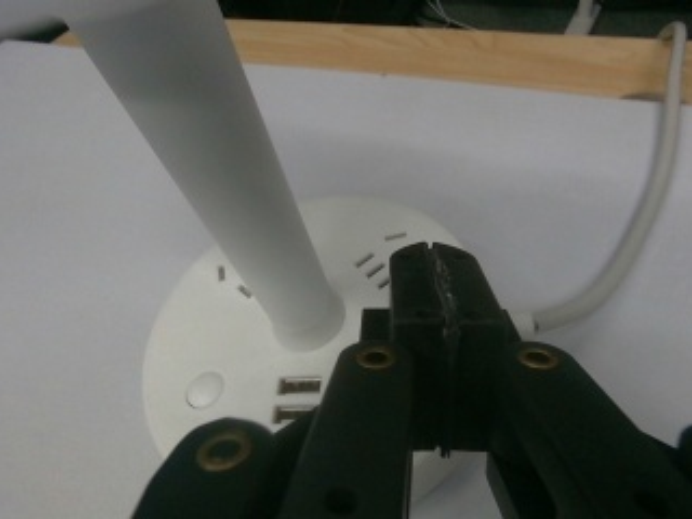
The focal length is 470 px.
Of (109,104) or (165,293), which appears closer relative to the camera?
(165,293)

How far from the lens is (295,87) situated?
0.304 metres

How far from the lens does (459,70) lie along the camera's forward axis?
31.4cm

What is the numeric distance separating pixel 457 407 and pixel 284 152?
0.691 feet

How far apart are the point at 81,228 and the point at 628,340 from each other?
0.864 feet

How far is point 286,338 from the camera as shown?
146 millimetres

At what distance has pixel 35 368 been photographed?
206mm

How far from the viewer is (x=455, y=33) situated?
1.127ft

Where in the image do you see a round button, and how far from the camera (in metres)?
[206, 390], 0.147 metres

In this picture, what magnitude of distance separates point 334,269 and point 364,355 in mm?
91

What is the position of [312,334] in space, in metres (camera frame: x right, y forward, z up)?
(-0.010, 0.143, -0.022)

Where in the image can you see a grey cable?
(639, 217)

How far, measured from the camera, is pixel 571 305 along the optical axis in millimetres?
154

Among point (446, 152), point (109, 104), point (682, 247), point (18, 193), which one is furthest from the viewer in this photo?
point (109, 104)

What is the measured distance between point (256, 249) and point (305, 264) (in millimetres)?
16

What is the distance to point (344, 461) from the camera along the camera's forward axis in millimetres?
53

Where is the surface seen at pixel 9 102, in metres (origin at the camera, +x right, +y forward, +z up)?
(-0.255, 0.376, 0.120)

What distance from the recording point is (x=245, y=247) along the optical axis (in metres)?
0.115

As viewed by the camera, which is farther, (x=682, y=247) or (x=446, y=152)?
(x=446, y=152)
